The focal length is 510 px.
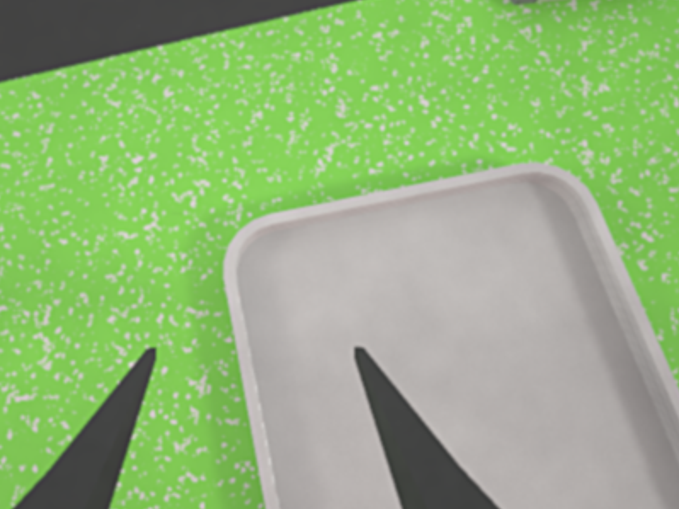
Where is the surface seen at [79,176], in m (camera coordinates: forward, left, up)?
(0.237, 0.130, 0.039)

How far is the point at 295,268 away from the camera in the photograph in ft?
0.76

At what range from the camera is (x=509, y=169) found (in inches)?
9.64

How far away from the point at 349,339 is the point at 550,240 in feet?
0.34

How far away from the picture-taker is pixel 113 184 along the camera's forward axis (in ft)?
0.78

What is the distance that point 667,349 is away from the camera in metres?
0.24

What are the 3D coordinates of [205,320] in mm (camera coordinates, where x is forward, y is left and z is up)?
(223, 61, -30)

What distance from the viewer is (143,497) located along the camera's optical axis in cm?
19.9

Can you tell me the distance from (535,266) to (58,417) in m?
0.22

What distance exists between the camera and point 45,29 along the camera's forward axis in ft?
3.95

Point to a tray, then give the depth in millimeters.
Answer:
(480, 361), 228 millimeters

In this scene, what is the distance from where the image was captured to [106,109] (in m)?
0.25

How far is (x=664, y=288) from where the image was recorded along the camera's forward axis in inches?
9.85
